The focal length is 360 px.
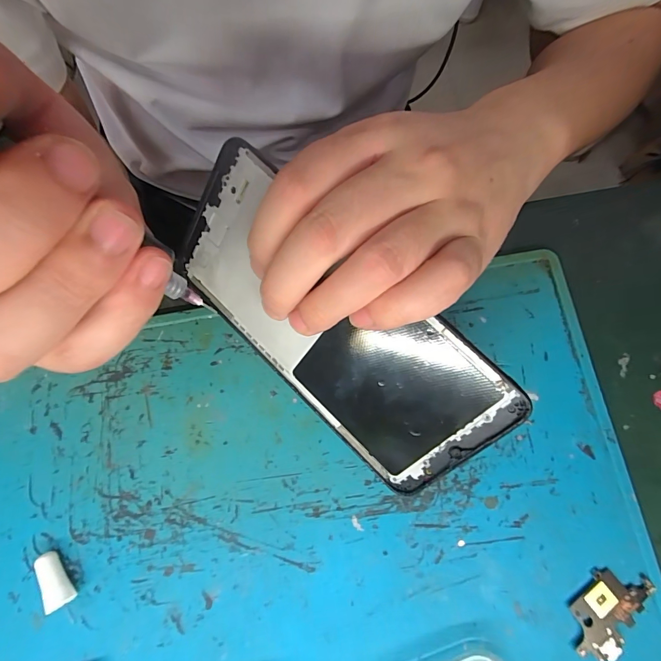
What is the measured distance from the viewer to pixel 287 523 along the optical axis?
16.5 centimetres

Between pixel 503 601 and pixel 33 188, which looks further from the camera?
pixel 503 601

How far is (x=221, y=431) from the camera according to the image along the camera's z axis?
0.174 metres

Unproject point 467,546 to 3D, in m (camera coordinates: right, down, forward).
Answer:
(0.061, 0.096, 0.161)

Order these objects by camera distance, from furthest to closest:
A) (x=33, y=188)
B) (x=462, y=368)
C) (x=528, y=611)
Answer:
(x=528, y=611), (x=462, y=368), (x=33, y=188)

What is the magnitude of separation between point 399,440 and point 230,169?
0.138 m

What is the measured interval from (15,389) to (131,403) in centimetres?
5.8

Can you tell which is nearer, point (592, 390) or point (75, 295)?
point (75, 295)

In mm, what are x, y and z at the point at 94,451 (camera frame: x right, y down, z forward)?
(-113, 58, 173)

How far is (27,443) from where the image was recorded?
0.174 meters

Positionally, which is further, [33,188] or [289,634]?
[289,634]

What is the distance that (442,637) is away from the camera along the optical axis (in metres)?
0.154

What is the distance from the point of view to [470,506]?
16.5cm

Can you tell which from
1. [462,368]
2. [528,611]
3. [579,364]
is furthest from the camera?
[579,364]

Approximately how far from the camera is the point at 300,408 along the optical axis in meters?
0.175

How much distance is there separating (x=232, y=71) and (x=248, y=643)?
356 millimetres

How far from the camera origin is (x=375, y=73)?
0.267 meters

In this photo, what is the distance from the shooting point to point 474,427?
139 mm

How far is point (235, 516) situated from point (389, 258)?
0.135m

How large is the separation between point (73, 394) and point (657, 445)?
282 mm

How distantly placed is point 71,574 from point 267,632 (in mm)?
91

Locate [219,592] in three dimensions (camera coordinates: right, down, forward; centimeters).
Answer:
(-4.9, 11.6, 15.9)

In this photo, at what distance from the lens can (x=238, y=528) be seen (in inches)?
6.49
